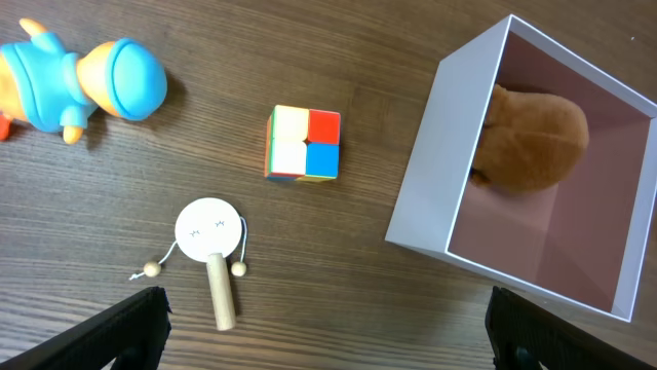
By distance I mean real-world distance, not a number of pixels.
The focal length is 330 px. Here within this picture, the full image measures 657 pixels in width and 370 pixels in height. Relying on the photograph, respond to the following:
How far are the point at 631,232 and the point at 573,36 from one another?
0.804ft

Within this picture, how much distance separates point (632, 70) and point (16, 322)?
0.68 m

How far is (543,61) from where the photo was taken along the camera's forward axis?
283 mm

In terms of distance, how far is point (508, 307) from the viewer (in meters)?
0.08

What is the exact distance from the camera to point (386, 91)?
0.32 m

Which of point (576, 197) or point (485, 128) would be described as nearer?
point (485, 128)

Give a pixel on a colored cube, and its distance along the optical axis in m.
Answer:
[304, 144], 0.245 m

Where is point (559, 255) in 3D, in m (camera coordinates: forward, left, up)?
(0.358, -0.250, -0.075)

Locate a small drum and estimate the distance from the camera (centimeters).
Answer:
(211, 235), 26.1 centimeters

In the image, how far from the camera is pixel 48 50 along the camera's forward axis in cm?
21.3

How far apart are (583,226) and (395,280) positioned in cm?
20.8

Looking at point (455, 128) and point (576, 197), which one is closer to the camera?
point (455, 128)

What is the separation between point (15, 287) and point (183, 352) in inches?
4.89

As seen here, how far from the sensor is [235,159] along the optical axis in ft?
0.92

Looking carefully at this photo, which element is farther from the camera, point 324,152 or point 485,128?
point 485,128

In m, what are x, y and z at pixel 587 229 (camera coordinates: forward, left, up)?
(0.337, -0.264, -0.045)

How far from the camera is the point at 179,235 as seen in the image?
256 millimetres

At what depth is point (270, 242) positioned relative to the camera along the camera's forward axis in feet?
0.93

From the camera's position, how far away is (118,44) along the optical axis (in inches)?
8.46
